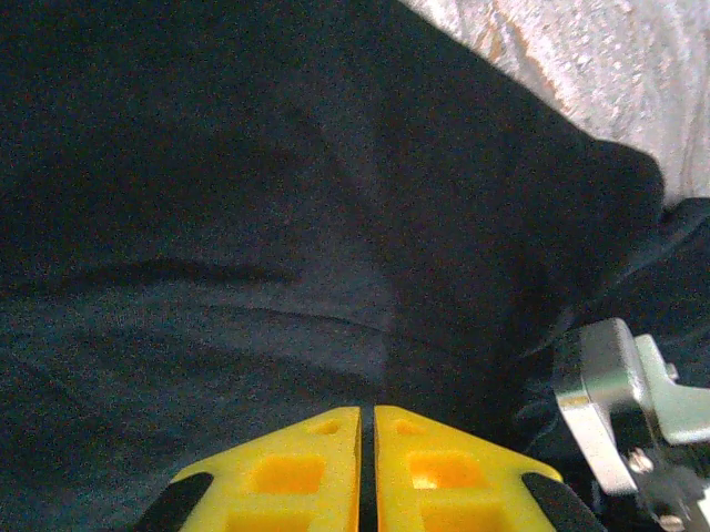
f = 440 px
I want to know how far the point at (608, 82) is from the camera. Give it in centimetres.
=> 19 cm
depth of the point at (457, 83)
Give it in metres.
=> 0.15 m
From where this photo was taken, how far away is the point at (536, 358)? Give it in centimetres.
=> 19 cm
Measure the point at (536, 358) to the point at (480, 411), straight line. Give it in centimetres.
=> 3 cm
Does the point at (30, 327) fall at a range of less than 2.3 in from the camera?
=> no
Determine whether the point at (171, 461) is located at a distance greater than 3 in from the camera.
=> yes
